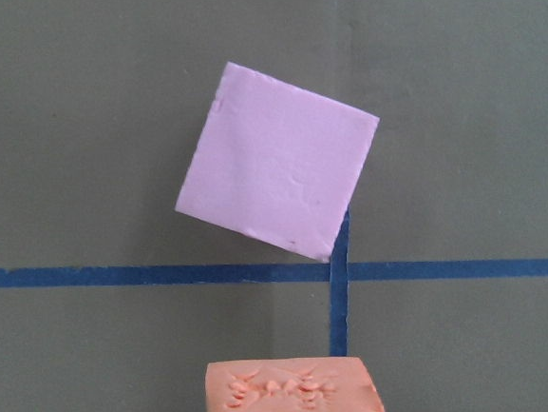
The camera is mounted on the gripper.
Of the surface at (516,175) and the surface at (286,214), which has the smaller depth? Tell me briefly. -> The surface at (286,214) is the nearer one.
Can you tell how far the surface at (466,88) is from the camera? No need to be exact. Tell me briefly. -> Somewhere near 0.24m.
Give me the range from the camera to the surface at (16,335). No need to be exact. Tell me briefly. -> The depth is 0.22m.
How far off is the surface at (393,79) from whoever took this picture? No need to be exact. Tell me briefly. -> The surface at (393,79) sits about 0.23m away.
